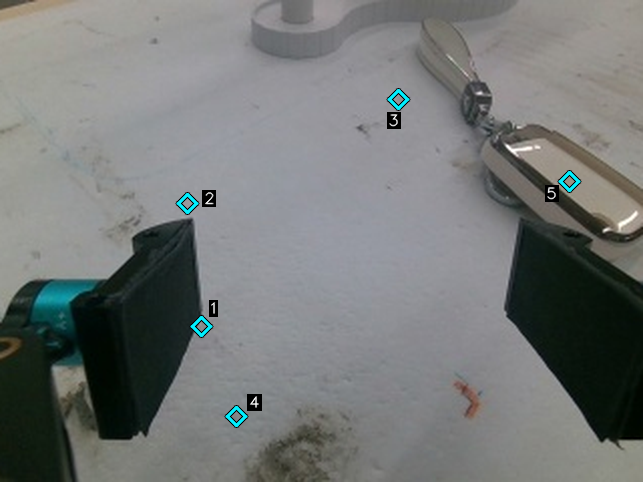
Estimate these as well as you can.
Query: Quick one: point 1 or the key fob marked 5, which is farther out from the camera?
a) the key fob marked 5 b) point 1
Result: a)
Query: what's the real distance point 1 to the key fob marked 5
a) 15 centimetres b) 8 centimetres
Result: a)
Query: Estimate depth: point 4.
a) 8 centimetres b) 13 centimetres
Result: b)
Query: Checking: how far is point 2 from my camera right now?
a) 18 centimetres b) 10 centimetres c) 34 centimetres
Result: a)
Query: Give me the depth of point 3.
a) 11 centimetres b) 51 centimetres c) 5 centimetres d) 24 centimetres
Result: d)
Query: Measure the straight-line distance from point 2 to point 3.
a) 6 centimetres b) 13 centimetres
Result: b)
